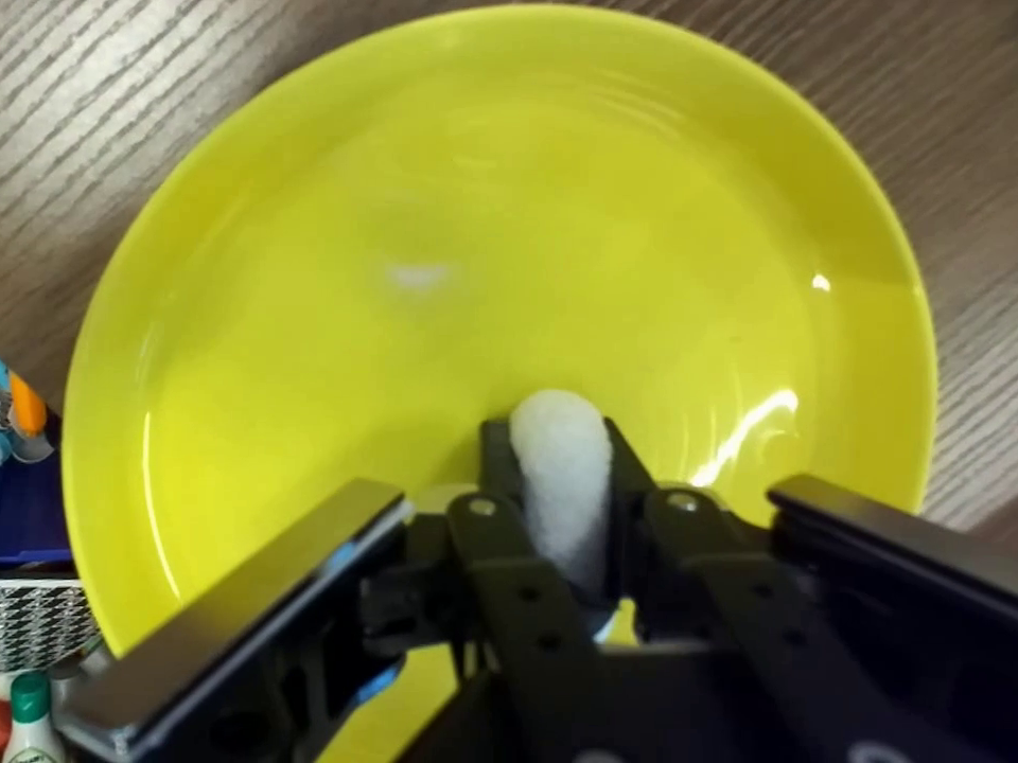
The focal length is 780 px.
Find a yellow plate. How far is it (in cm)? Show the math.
Position in the image: (419, 180)
Endpoints: (69, 370), (899, 223)
Apparent span = sqrt((899 - 69)^2 + (370 - 223)^2) = 843 px
Real span: about 16.4 cm
Distance from the camera = focal length * real span / apparent span = 780 * 16.4 / 843 = 15.2 cm
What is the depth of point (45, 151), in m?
0.152
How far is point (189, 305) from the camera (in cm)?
15.9
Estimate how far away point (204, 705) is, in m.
0.087
